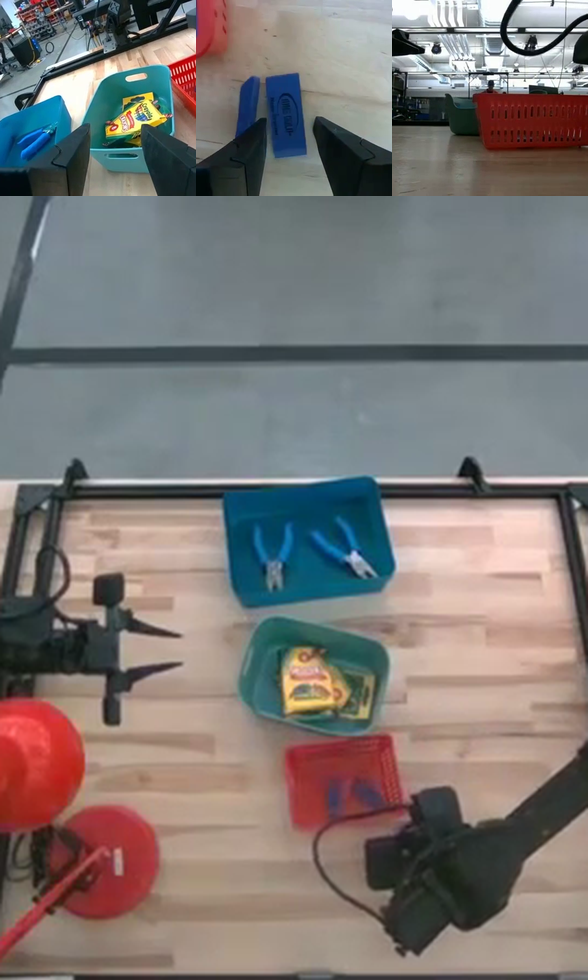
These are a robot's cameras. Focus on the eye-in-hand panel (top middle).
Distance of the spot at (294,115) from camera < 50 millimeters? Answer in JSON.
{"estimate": false}
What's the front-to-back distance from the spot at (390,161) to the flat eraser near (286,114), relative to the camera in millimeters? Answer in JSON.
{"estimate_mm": 40}
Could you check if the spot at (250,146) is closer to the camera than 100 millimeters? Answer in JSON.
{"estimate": true}
